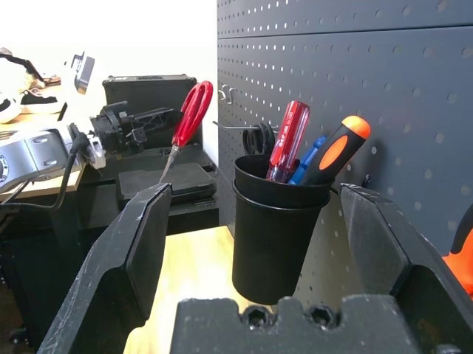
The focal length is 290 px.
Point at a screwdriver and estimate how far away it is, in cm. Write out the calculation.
Location: (344, 143)
Endpoints: (324, 144), (346, 163)
Size in pixels = sqrt((346 - 324)^2 + (163 - 144)^2) = 29 px
Physical size ≈ 2.2 cm
Depth = focal length * physical size / size in pixels = 290 * 2.2 / 29 = 22.0 cm
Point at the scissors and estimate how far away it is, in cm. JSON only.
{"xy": [197, 107], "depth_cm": 36.8}
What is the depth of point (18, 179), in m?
0.293
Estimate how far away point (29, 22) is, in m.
1.461
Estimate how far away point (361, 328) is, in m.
0.053
